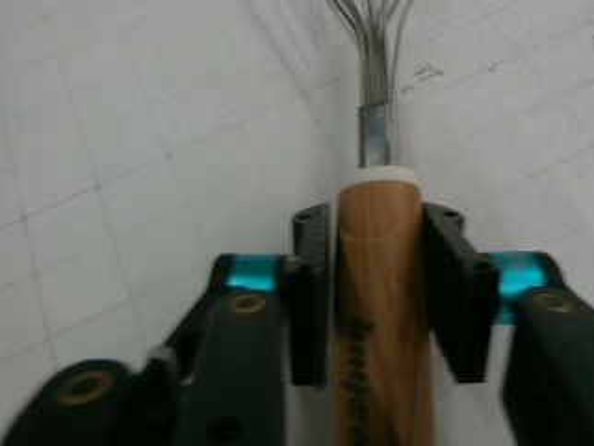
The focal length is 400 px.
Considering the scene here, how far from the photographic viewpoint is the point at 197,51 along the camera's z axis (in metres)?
0.14

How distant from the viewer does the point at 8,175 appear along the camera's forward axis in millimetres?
136

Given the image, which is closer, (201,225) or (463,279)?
(463,279)

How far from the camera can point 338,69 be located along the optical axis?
13.4cm

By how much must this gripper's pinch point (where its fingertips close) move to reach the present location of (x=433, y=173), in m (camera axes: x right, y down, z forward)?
(0.022, -0.021, 0.005)

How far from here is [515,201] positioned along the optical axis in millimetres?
110

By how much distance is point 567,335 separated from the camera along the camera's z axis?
5.4cm

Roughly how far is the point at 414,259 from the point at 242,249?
55mm

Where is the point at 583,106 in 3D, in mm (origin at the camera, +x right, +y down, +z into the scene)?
(89, -36, 117)

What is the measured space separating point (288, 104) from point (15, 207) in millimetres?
90

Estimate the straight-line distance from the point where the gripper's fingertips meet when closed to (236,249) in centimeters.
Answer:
3.6

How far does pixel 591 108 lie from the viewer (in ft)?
0.38

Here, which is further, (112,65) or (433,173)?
(112,65)

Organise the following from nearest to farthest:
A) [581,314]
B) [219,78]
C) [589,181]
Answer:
[581,314] < [589,181] < [219,78]

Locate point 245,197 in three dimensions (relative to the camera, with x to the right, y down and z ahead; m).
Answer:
(-0.015, -0.007, 0.122)

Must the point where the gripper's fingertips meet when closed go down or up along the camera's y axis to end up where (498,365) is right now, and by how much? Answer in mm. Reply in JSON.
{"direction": "down", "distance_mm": 25}

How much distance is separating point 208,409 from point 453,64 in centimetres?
12.6

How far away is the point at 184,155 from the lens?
13.0 centimetres

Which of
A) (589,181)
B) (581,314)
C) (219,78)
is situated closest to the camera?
(581,314)

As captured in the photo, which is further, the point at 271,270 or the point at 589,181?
the point at 589,181

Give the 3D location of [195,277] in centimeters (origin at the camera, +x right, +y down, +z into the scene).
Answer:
(-2.8, 1.5, 11.5)

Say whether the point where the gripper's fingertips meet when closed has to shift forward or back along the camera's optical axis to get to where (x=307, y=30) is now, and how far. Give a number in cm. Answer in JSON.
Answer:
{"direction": "forward", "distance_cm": 3.1}

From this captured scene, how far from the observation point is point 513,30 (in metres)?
0.13

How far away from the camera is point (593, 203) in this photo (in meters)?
0.11

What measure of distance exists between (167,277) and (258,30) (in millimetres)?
91

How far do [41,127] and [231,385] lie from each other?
0.13 meters

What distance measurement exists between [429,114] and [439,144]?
1.1cm
